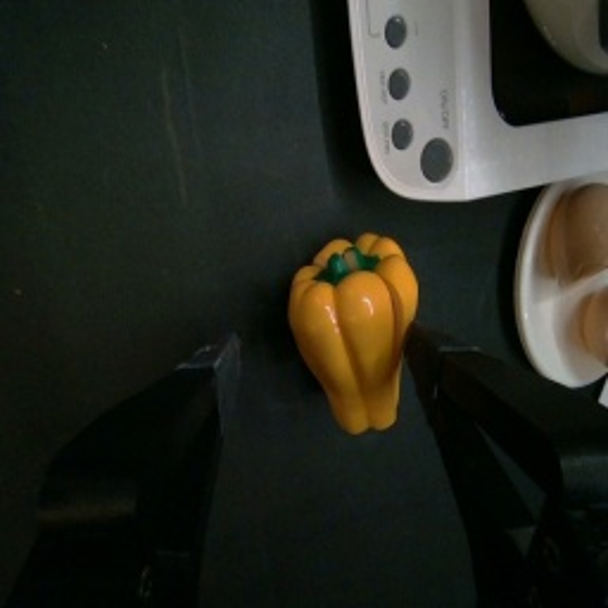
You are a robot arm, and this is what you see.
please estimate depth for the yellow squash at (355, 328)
13.8 centimeters.
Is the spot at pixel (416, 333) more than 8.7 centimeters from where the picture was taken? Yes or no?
Yes.
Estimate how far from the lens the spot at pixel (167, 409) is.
9.0 centimeters.
